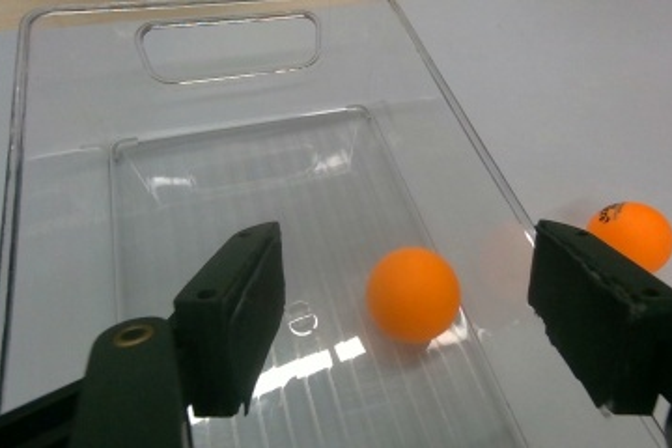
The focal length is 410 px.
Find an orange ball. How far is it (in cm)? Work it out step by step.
Location: (413, 294)
Edges: (412, 247), (412, 342)
Span in the image = 342 - 247 = 95 px
Real span ≈ 3.9 cm
Distance = focal length × real span / span in the image = 410 × 3.9 / 95 = 16.8 cm
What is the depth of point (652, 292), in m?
0.069
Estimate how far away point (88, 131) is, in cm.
22.5
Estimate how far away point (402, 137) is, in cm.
25.4
